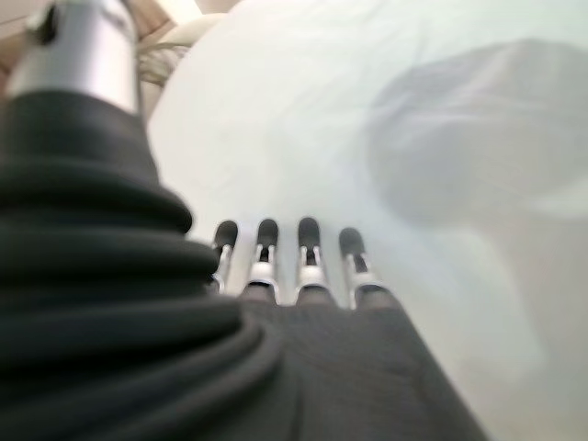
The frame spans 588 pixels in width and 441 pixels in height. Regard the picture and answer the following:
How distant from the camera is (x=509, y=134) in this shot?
0.147m

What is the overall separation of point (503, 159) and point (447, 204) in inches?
1.31

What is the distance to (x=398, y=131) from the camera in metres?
0.167

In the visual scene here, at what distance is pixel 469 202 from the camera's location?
144mm

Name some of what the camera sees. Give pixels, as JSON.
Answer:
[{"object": "white cloth", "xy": [367, 110]}]

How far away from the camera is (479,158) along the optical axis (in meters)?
0.149

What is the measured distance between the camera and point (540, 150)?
140mm

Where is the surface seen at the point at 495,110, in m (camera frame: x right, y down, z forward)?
(0.114, -0.047, 0.153)

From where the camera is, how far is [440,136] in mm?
158

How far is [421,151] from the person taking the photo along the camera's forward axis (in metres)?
0.159

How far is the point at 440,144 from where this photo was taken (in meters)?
0.157

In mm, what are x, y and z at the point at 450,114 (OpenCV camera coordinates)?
(96, -47, 161)
